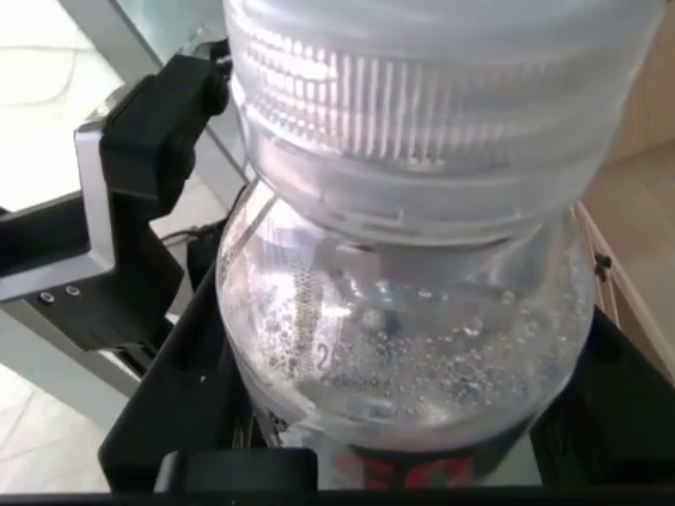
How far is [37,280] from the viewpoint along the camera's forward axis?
0.891 feet

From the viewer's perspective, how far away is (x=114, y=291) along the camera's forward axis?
0.281 metres

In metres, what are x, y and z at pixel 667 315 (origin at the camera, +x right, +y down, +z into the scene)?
(0.438, 0.083, 0.607)

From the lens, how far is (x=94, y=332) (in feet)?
1.011

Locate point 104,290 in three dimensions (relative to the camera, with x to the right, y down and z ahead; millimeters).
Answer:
(-142, 23, 277)

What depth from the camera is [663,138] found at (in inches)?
30.64

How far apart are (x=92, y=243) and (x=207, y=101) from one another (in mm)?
107

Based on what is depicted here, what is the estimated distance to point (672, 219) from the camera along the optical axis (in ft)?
2.306

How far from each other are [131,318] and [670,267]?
70.3 centimetres

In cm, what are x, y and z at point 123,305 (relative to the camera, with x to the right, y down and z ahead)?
(-13.8, 3.4, 29.3)

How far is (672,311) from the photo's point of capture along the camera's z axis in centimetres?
60.6

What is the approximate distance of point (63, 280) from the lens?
26.9 centimetres

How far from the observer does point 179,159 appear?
21.4 centimetres

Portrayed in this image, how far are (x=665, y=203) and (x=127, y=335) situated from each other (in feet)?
2.636

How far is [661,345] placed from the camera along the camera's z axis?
0.582 meters
